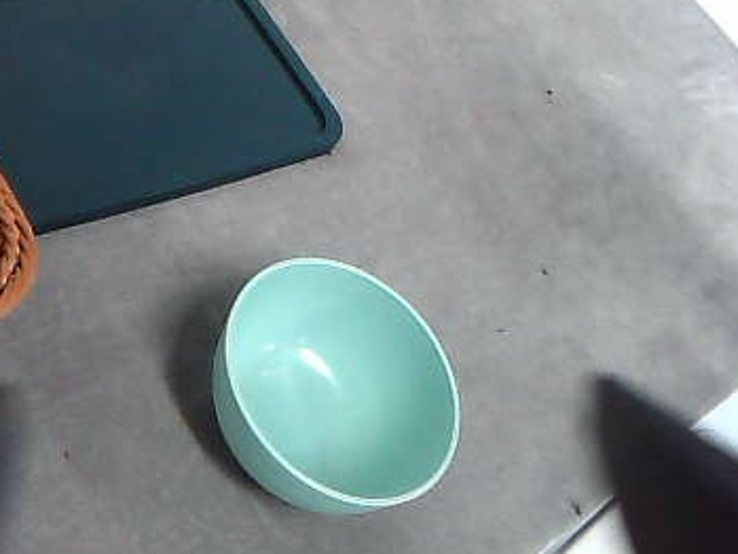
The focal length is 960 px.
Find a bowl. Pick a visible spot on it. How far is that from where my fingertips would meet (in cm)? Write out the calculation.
Where the fingertips would meet: pixel (315, 405), depth ≈ 12.3 cm
Bowl: pixel (330, 375), depth ≈ 49.1 cm
Forward = object depth - fingertip depth = 49.1 - 12.3 = 36.8 cm
Right of the fingertips ≈ 1.1 cm
Down from the fingertips ≈ 7.3 cm
Distance = √(forward² + right² + down²) = √(36.8² + 1.1² + 7.3²) = 37.5 cm
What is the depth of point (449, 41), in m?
0.764
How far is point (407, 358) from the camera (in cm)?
48.2
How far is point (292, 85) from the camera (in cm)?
62.7
